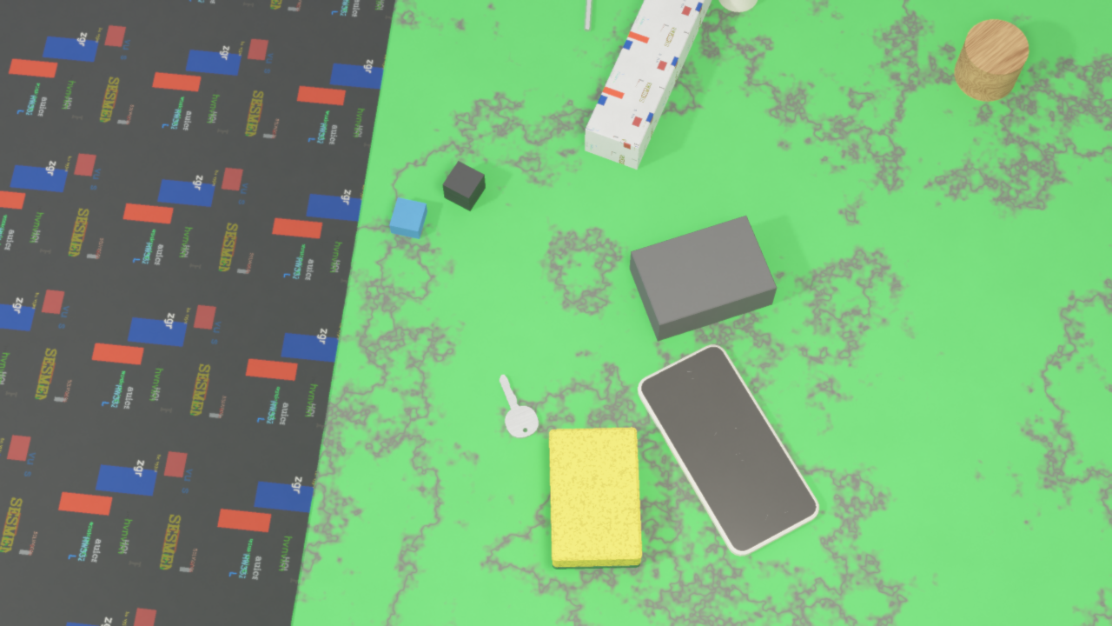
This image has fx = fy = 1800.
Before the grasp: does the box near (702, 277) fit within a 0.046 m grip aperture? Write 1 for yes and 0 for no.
0
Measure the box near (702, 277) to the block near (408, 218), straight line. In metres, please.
0.23 m
